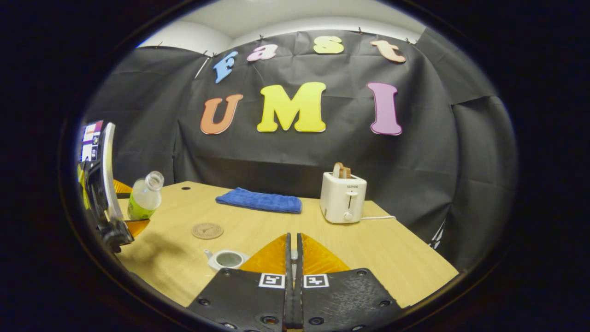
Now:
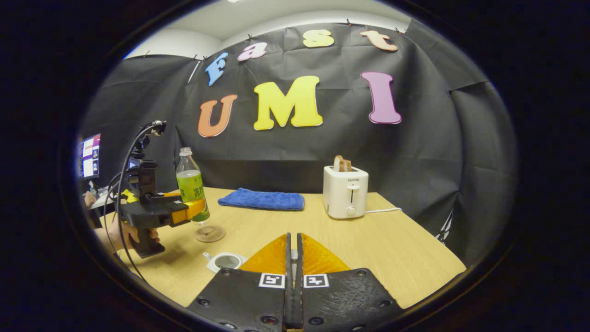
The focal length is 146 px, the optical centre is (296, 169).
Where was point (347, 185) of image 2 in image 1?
[346, 191]
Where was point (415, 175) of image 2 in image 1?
[411, 186]
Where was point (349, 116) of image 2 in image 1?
[352, 125]
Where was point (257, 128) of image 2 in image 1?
[260, 130]
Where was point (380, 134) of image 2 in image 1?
[380, 145]
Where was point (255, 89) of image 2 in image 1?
[261, 91]
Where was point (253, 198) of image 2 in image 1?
[251, 199]
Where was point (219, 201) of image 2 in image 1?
[217, 199]
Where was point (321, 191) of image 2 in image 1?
[318, 196]
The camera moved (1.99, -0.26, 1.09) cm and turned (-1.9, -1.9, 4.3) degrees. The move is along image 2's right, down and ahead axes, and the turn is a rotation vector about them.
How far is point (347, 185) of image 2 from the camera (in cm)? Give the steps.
Same point in image 1: (346, 191)
Lens distortion: small
Without the rotation = (346, 191) rotated by (1.9, 1.9, -4.3) degrees = (353, 182)
Shift in x = 353 - 347 = 6 px, too small to triangulate
Estimated depth ~ 40.7 cm
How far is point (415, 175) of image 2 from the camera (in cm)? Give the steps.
Same point in image 1: (411, 186)
Lens distortion: too large to triangulate
Estimated depth ~ 51.9 cm
